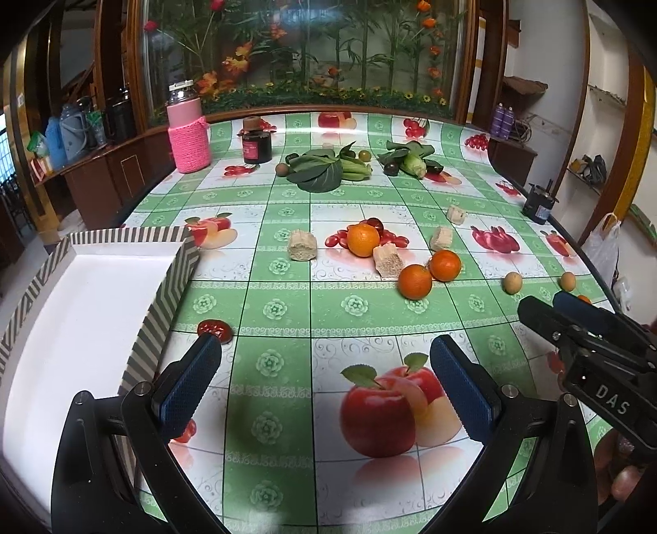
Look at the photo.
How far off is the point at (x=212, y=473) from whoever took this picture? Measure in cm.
11.0 cm, roughly.
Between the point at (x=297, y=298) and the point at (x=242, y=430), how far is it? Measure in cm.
Straight line: 12.2 cm.
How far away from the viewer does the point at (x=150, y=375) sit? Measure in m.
0.139 m or so.
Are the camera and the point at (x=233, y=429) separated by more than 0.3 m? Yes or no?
No
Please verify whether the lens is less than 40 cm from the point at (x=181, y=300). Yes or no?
Yes
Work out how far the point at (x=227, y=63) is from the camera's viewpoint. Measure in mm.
It's roughly 853 mm from the lens.
